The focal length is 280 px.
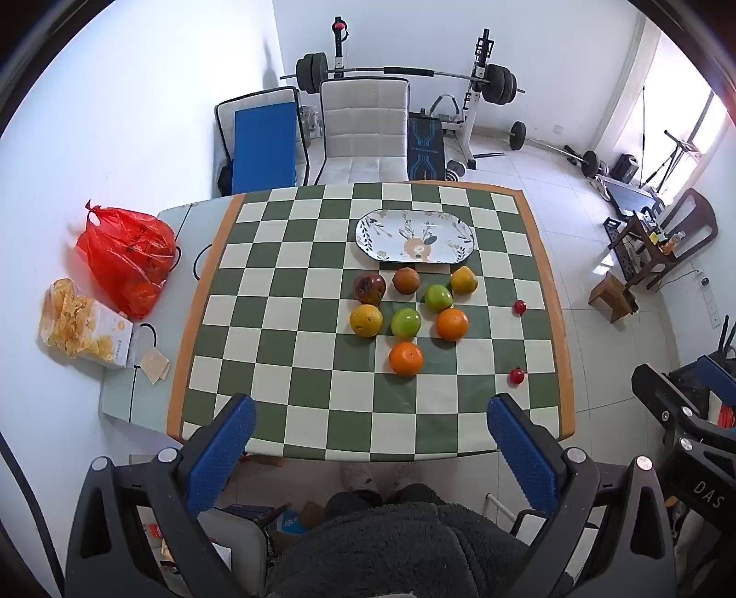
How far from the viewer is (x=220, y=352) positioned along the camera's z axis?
1.789ft

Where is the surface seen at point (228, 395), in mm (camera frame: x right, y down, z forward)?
(-288, 170, 508)

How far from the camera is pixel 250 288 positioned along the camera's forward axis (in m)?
0.61

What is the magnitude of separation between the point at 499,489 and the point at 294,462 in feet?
3.03

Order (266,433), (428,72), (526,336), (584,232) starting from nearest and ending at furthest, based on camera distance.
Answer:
(266,433)
(526,336)
(428,72)
(584,232)

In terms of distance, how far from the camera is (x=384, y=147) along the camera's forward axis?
121.2 centimetres

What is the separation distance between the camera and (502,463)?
104.0cm

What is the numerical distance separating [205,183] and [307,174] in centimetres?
49.7

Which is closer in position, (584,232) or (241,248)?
(241,248)

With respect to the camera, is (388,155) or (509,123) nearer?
(388,155)

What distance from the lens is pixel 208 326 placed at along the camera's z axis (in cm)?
57.0

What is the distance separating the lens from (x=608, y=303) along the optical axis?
1304mm

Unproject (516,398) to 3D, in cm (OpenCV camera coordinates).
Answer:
(29.6, 17.4, 49.6)

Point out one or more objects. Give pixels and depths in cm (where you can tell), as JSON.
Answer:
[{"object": "dark red apple", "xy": [368, 287], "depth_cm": 53.6}, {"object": "brown round fruit", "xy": [406, 280], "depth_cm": 55.4}, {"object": "red plastic bag", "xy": [126, 257]}, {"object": "yellow pear", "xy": [463, 279], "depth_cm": 55.4}, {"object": "green apple", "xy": [406, 322], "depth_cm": 52.0}, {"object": "big tabletop", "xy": [284, 368], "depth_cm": 53.1}]

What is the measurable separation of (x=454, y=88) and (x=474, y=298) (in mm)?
2162

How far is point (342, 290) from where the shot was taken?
1.973 feet

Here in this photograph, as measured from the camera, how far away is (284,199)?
2.380ft

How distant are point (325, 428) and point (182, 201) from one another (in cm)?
102.3
